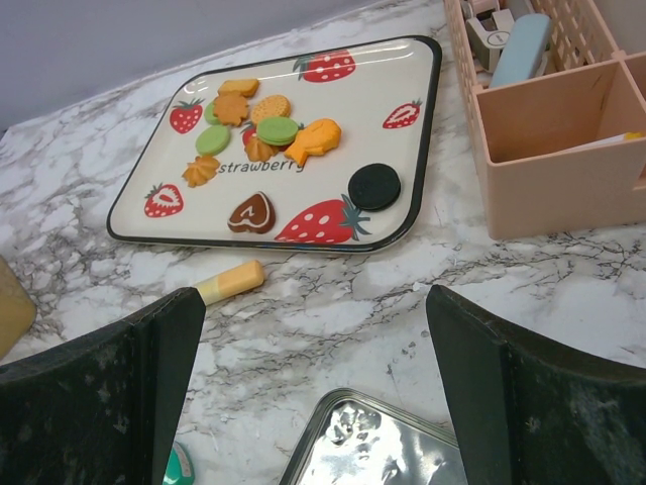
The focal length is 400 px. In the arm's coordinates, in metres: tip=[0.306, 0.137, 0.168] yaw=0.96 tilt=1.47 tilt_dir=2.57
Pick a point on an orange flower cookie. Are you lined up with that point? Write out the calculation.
Orange flower cookie: at (200, 171)
Going straight down, the gripper lands at: (397, 392)
Error right in the image ≈ -0.191 m
Error up in the image ≈ 0.252 m
Image right, in the arm's axes = (cos(yaw), sin(yaw)) = (cos(0.96), sin(0.96)) = (0.574, 0.819)
Image up, in the arm's axes = (-sin(yaw), cos(yaw)) = (-0.819, 0.574)
Move = error right × image right + error up × image up = -0.191 × (0.574, 0.819) + 0.252 × (-0.819, 0.574) = (-0.316, -0.012) m
Target = tip + move = (0.306, 0.137) + (-0.316, -0.012) = (-0.010, 0.125) m
Length of the move = √((-0.316)² + (-0.012)²) = 0.316 m
Lined up (within 0.02 m)? 0.316 ≥ 0.02, so no
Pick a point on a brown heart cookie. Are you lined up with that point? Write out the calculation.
Brown heart cookie: at (254, 216)
Going straight down, the gripper lands at: (397, 392)
Error right in the image ≈ -0.114 m
Error up in the image ≈ 0.166 m
Image right, in the arm's axes = (cos(yaw), sin(yaw)) = (cos(0.96), sin(0.96)) = (0.574, 0.819)
Image up, in the arm's axes = (-sin(yaw), cos(yaw)) = (-0.819, 0.574)
Move = error right × image right + error up × image up = -0.114 × (0.574, 0.819) + 0.166 × (-0.819, 0.574) = (-0.201, 0.002) m
Target = tip + move = (0.306, 0.137) + (-0.201, 0.002) = (0.105, 0.139) m
Length of the move = √((-0.201)² + 0.002²) = 0.201 m
Lined up (within 0.02 m)? 0.201 ≥ 0.02, so no
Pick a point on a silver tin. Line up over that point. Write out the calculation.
Silver tin: at (359, 440)
Going straight down, the gripper lands at: (397, 392)
Error right in the image ≈ -0.028 m
Error up in the image ≈ -0.028 m
Image right, in the arm's axes = (cos(yaw), sin(yaw)) = (cos(0.96), sin(0.96)) = (0.574, 0.819)
Image up, in the arm's axes = (-sin(yaw), cos(yaw)) = (-0.819, 0.574)
Move = error right × image right + error up × image up = -0.028 × (0.574, 0.819) + (-0.028) × (-0.819, 0.574) = (0.007, -0.039) m
Target = tip + move = (0.306, 0.137) + (0.007, -0.039) = (0.313, 0.098) m
Length of the move = √(0.007² + (-0.039)²) = 0.040 m
Lined up before moving (within 0.02 m)? 0.040 ≥ 0.02, so no
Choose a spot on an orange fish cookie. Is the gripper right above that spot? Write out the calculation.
Orange fish cookie: at (319, 136)
Going straight down, the gripper lands at: (397, 392)
Error right in the image ≈ -0.044 m
Error up in the image ≈ 0.239 m
Image right, in the arm's axes = (cos(yaw), sin(yaw)) = (cos(0.96), sin(0.96)) = (0.574, 0.819)
Image up, in the arm's axes = (-sin(yaw), cos(yaw)) = (-0.819, 0.574)
Move = error right × image right + error up × image up = -0.044 × (0.574, 0.819) + 0.239 × (-0.819, 0.574) = (-0.221, 0.101) m
Target = tip + move = (0.306, 0.137) + (-0.221, 0.101) = (0.085, 0.238) m
Length of the move = √((-0.221)² + 0.101²) = 0.243 m
Lined up (within 0.02 m)? 0.243 ≥ 0.02, so no
